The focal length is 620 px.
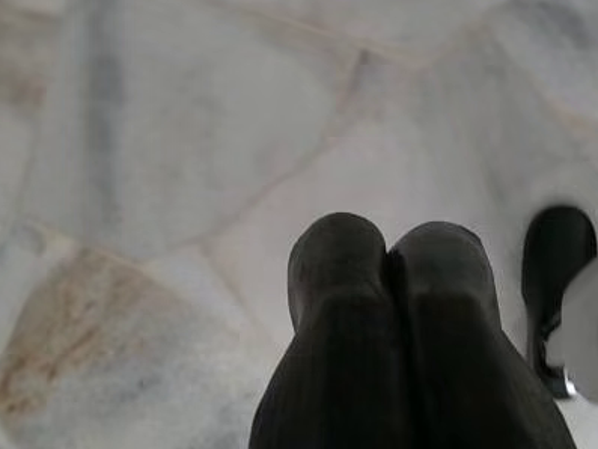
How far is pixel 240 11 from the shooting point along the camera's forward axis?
659 millimetres

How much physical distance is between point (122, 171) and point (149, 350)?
0.698 feet

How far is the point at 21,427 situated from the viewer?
0.795 metres

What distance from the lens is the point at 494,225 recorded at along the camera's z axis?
0.619 metres

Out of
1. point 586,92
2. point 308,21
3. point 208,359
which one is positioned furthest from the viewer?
point 208,359

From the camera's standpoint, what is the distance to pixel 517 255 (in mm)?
616

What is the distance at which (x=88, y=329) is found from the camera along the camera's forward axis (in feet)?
2.463

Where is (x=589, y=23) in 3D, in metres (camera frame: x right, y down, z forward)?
(0.283, -0.196, 0.575)

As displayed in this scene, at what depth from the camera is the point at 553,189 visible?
0.600m

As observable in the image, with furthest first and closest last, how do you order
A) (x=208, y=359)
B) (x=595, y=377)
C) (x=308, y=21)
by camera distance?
1. (x=208, y=359)
2. (x=308, y=21)
3. (x=595, y=377)

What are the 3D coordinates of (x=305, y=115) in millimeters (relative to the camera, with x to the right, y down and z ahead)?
(7, -116, 655)

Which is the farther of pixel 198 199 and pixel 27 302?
pixel 27 302

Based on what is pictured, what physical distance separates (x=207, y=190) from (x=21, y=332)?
30.8 cm

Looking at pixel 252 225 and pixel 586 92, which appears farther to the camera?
pixel 252 225

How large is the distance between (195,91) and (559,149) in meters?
0.391

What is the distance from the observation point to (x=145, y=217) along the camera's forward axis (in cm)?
71.5

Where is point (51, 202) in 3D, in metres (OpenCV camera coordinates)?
(-0.293, -0.026, 0.746)

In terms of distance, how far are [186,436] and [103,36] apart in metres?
0.474

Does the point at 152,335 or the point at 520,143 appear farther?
the point at 152,335

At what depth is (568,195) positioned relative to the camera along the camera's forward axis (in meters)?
0.597

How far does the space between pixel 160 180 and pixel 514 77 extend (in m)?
0.399

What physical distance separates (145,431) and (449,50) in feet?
1.844

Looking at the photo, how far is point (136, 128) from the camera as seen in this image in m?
0.705
